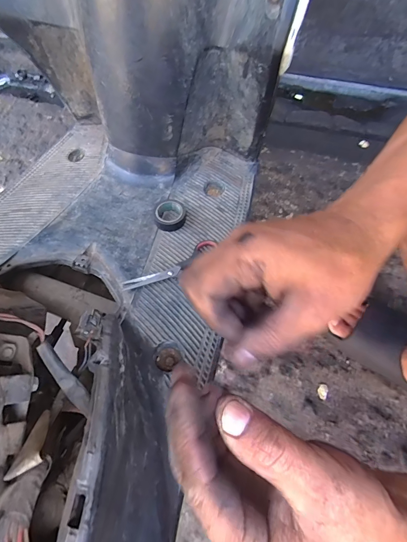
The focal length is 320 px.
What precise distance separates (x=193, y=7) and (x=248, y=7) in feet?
0.20

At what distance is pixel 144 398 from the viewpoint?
1.036 feet

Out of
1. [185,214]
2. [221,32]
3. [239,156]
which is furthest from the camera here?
[239,156]

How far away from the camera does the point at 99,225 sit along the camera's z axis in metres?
0.46

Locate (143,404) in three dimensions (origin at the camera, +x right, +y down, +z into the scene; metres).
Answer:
(-0.056, 0.115, 0.310)

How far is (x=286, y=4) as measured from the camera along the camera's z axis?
0.26 m

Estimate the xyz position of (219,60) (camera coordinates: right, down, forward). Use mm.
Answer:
(20, -271, 374)

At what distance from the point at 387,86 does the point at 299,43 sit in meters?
0.28

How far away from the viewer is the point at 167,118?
1.361 feet

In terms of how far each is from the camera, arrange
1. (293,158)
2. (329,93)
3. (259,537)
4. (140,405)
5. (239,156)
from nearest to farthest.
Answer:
1. (259,537)
2. (140,405)
3. (239,156)
4. (293,158)
5. (329,93)

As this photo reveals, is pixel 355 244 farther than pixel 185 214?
No

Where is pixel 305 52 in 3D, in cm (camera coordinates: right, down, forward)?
(30.2, -65.7, 89.4)

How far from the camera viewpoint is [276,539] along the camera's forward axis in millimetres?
178

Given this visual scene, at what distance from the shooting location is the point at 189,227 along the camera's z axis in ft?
1.50

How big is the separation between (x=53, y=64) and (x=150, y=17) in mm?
213

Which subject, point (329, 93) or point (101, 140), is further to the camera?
point (329, 93)

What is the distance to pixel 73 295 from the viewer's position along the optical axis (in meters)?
0.42

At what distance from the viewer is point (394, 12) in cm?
93.9

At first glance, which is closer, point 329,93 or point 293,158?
point 293,158

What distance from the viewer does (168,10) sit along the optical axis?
0.31 metres

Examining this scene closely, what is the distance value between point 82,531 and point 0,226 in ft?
1.37

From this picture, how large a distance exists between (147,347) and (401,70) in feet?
3.34

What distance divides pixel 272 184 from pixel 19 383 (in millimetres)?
704
